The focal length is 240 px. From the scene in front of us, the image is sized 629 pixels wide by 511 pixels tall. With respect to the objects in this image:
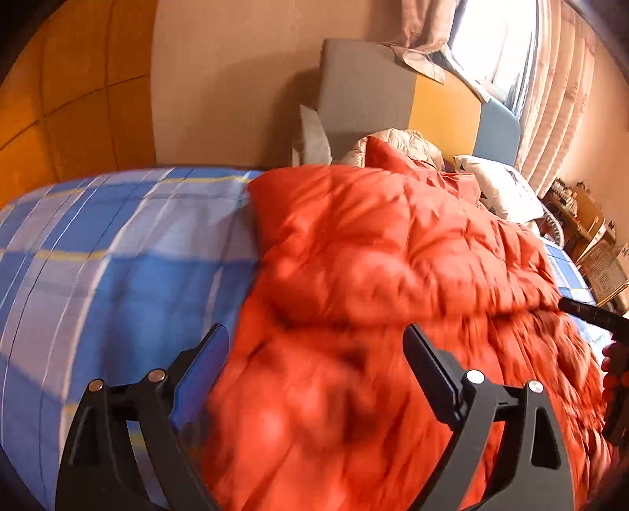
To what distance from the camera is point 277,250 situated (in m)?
0.178

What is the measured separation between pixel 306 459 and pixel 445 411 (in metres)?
0.070

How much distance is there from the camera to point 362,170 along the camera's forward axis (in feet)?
0.697

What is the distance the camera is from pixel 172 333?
0.519ft

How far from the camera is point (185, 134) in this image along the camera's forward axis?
1066 mm

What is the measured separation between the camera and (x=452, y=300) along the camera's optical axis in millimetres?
153

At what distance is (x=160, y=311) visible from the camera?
0.168 m

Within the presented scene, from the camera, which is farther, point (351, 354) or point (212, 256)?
point (212, 256)

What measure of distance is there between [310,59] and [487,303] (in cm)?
121.1

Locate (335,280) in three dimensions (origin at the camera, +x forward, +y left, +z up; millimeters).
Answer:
(152, -14, -11)

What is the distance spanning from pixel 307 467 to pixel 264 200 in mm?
208

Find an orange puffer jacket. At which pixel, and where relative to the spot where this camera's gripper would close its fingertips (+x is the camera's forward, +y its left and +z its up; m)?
(377, 252), offset (0.040, -0.046, 0.043)

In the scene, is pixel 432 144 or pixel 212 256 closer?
pixel 212 256

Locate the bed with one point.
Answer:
[98,252]

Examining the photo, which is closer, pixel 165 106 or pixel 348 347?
pixel 348 347

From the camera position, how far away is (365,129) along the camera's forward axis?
81.7cm

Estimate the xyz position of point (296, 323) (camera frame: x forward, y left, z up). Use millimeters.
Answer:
(155, 12, -39)

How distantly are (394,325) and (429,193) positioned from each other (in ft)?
0.457

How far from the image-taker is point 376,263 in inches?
6.32
